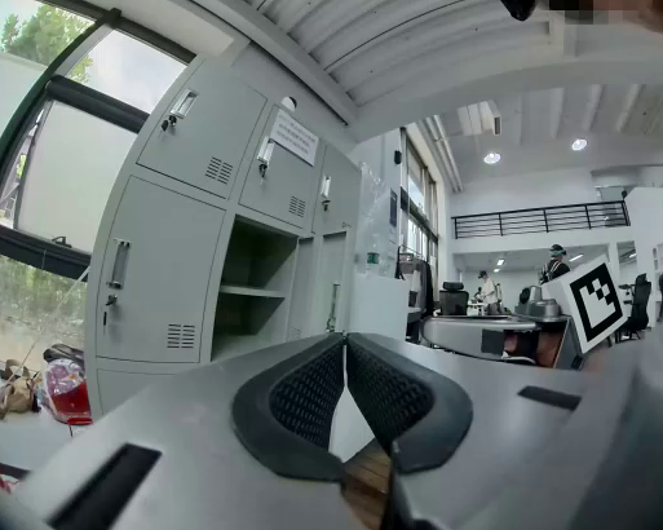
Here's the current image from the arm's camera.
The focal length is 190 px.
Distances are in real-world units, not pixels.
[request] Measure how far the point at (372, 104) and the point at (405, 217) are from each other.
[reply] 2.3 metres
[request] Where along the depth axis is the point at (437, 215), counting from the camera?
[reply] 5.6 metres
[request] Can you tell me which is farther away, the point at (287, 367) or the point at (372, 104)?
[reply] the point at (372, 104)
[request] Depth to the point at (486, 202), please.
[reply] 5.2 metres
[request] In terms of distance to the camera, which is greater: the point at (493, 150) or the point at (387, 114)?
[reply] the point at (493, 150)
[request] Camera-to-point at (405, 217) range?
[reply] 3.4 metres
[request] Estimate the distance that separates the point at (437, 215) and the point at (287, 367).
[reply] 6.7 metres
